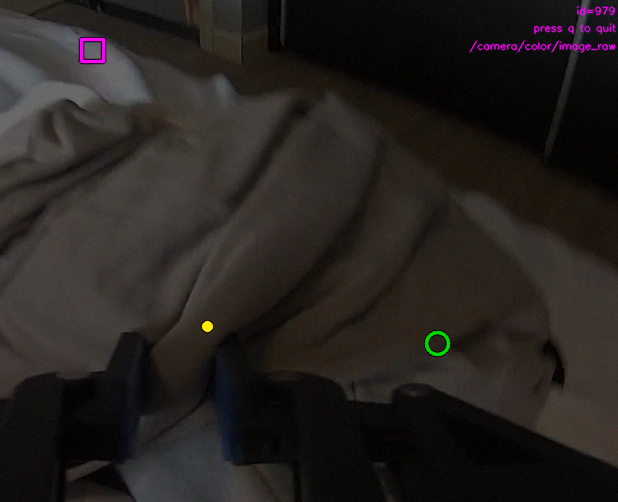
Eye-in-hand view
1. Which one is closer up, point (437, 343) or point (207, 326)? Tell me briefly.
Going with point (207, 326).
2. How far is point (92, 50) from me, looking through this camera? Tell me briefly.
Estimated at 19.4 inches.
